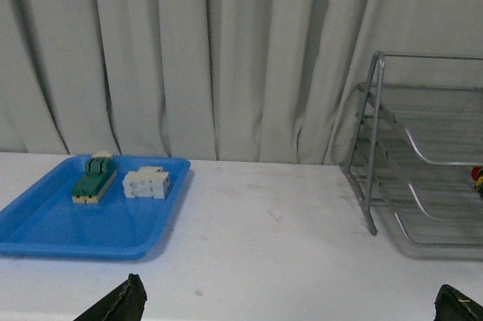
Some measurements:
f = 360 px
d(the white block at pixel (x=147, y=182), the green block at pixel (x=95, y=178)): 9.8 cm.
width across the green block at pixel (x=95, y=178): 4.9 cm.
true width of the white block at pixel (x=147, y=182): 8.4 cm.
